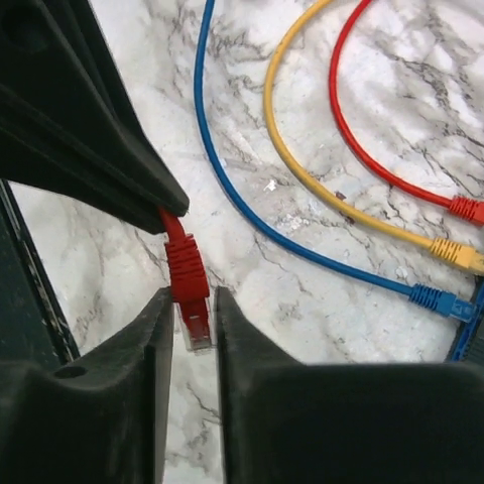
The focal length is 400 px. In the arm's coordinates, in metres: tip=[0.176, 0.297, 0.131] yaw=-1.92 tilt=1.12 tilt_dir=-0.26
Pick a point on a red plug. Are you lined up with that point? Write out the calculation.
Red plug: at (482, 214)
Going straight down, the gripper lands at: (197, 296)
Offset right in the image ≈ 0.146 m
Offset up in the image ≈ 0.052 m
Image right, in the arm's axes = (cos(yaw), sin(yaw)) = (cos(-1.92), sin(-1.92)) = (-0.342, -0.940)
Image up, in the arm's axes = (-sin(yaw), cos(yaw)) = (0.940, -0.342)
Move = offset right * image right + offset up * image up = 0.146 * (-0.342, -0.940) + 0.052 * (0.940, -0.342) = (-0.001, -0.155) m
Target = tip + move = (0.176, 0.297) + (-0.001, -0.155) = (0.175, 0.142) m
Distance to move = sqrt((-0.001)^2 + (-0.155)^2) = 0.155 m
Lined up (within 0.02 m)? 0.155 >= 0.02, so no
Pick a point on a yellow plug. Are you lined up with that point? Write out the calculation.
Yellow plug: at (457, 254)
Going straight down, the gripper lands at: (197, 296)
Offset right in the image ≈ 0.129 m
Offset up in the image ≈ 0.029 m
Image right, in the arm's axes = (cos(yaw), sin(yaw)) = (cos(-1.92), sin(-1.92)) = (-0.342, -0.940)
Image up, in the arm's axes = (-sin(yaw), cos(yaw)) = (0.940, -0.342)
Move = offset right * image right + offset up * image up = 0.129 * (-0.342, -0.940) + 0.029 * (0.940, -0.342) = (-0.017, -0.131) m
Target = tip + move = (0.176, 0.297) + (-0.017, -0.131) = (0.159, 0.166) m
Distance to move = sqrt((-0.017)^2 + (-0.131)^2) = 0.132 m
Lined up (within 0.02 m)? 0.132 >= 0.02, so no
